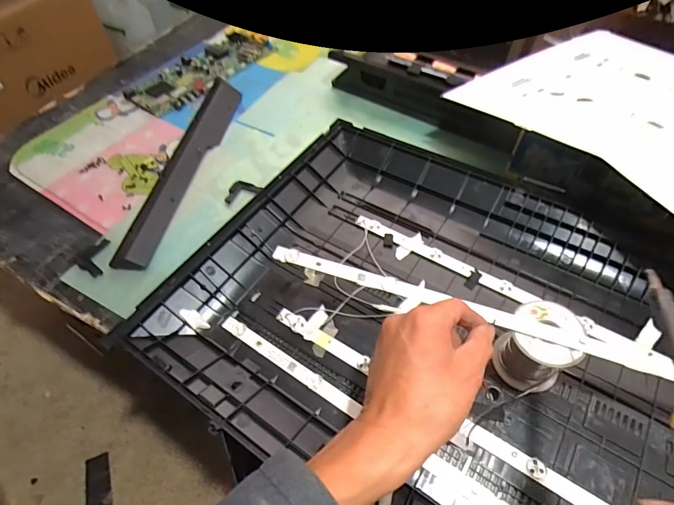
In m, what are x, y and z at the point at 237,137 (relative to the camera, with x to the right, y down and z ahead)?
(-0.158, -0.183, 0.629)

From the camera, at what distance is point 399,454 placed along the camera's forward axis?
244 mm

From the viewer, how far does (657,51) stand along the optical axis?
0.621 m

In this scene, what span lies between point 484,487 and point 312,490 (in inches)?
7.29

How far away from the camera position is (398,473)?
24.1 cm

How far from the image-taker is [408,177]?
1.770ft

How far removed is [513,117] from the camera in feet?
1.534

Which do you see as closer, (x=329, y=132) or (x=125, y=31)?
(x=329, y=132)

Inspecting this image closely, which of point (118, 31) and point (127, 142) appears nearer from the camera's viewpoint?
point (127, 142)

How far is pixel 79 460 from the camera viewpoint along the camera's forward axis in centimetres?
62.1

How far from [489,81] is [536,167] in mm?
147

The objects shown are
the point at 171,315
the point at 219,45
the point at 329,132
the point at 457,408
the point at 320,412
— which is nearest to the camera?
the point at 457,408

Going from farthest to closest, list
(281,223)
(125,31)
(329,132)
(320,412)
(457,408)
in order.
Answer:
(125,31), (329,132), (281,223), (320,412), (457,408)

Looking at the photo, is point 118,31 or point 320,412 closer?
point 320,412

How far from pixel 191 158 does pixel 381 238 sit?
31.1 centimetres

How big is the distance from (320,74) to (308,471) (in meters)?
0.679

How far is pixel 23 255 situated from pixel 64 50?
686mm

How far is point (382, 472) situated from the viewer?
0.786 ft

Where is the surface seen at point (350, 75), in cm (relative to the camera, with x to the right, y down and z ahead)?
(2.4, -30.5, 67.8)

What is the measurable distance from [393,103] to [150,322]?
50.8cm

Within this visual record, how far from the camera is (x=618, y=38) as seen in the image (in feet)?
2.154

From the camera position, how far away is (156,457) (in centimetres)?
61.9

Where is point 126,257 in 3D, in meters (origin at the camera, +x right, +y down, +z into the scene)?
(-0.255, 0.006, 0.475)
